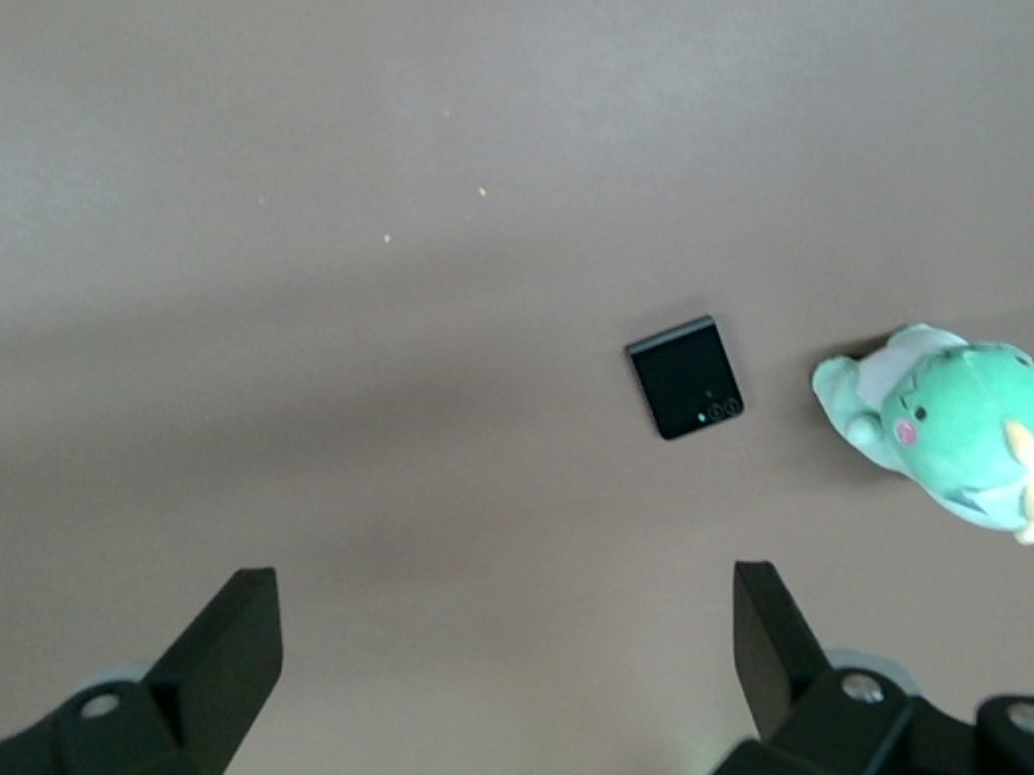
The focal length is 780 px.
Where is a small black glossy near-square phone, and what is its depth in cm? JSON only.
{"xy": [693, 394], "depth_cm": 61.5}
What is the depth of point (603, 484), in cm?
63.3
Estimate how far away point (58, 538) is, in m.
0.636
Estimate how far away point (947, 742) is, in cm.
10.0
